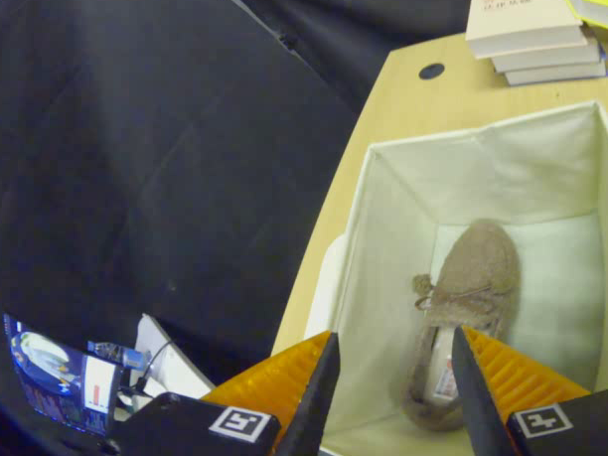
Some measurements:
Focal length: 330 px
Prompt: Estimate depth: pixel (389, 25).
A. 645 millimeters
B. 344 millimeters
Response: A. 645 millimeters

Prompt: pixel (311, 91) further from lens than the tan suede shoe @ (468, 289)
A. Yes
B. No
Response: A. Yes

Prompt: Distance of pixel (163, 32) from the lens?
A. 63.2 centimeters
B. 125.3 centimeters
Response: A. 63.2 centimeters

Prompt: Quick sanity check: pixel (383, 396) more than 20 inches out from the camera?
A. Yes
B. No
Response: B. No

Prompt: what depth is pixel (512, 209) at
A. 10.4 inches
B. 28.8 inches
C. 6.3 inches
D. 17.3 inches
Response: A. 10.4 inches

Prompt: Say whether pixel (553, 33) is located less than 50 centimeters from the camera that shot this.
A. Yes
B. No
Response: A. Yes

